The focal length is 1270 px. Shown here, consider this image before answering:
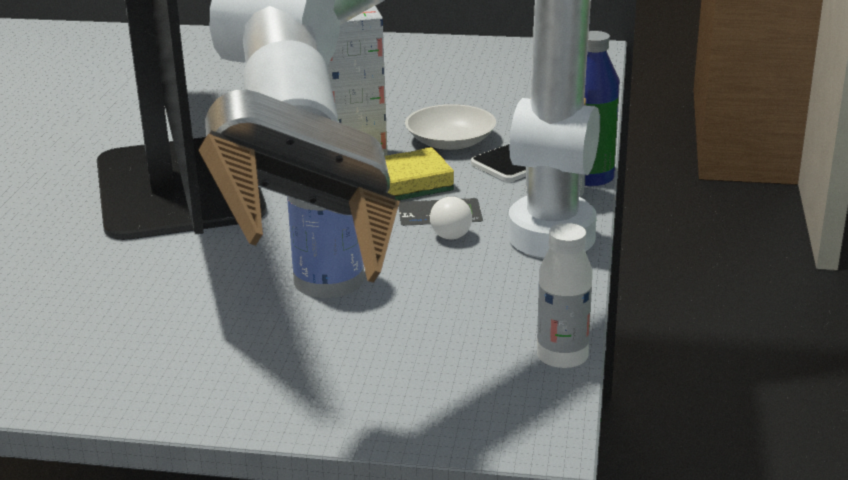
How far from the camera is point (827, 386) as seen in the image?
2109mm

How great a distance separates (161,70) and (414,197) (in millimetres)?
297

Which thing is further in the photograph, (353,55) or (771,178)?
(771,178)

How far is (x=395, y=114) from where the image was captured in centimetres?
157.2

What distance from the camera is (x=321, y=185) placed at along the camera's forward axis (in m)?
0.785

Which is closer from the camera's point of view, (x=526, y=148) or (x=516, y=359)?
(x=516, y=359)

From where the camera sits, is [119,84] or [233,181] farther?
[119,84]

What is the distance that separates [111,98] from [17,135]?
5.73 inches

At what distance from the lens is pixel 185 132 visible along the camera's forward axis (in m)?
1.058

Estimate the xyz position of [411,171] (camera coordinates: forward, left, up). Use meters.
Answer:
(1.368, 0.014, 0.074)

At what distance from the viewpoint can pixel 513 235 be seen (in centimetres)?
125.5

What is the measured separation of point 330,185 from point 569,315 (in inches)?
13.19

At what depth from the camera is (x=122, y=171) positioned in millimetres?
1417

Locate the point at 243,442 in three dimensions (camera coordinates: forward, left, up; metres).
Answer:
(0.995, 0.142, -0.159)

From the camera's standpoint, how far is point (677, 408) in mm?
2063

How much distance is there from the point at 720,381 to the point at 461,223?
101.5cm

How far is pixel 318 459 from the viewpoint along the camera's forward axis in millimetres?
978
